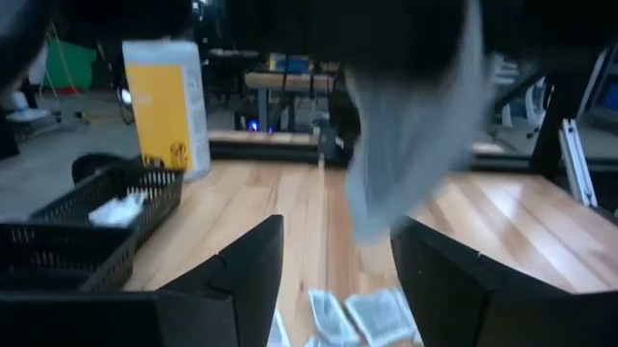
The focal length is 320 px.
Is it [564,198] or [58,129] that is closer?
[564,198]

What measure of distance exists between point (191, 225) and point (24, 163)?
3181 millimetres

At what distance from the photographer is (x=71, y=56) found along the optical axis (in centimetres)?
450.3

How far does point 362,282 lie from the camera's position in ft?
1.043

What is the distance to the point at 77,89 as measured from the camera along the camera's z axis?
182.92 inches

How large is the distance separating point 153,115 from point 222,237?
0.762 feet

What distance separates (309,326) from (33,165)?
129.48 inches

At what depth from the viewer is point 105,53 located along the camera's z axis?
484.6cm

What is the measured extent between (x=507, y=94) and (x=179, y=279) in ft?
1.977

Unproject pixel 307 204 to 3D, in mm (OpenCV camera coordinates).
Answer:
(-3, 45, 465)

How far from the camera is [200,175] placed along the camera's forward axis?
0.537 meters

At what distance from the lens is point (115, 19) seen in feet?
0.338

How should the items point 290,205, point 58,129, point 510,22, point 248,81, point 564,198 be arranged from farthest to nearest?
point 58,129 → point 248,81 → point 564,198 → point 290,205 → point 510,22

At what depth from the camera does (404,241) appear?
0.307ft

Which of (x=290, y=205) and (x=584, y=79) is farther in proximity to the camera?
(x=584, y=79)

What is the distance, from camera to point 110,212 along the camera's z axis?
0.388 meters

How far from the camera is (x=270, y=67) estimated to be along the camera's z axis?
1.965 metres

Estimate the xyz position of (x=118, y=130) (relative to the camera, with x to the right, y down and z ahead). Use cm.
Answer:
(-216.1, -49.0, 355.8)

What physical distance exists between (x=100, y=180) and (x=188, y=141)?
0.134m

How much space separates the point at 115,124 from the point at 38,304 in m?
4.398

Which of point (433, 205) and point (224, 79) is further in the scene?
point (224, 79)

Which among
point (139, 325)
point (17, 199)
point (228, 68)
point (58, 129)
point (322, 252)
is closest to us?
point (139, 325)

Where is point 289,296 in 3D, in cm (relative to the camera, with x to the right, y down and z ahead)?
(-1.9, 11.8, 30.0)
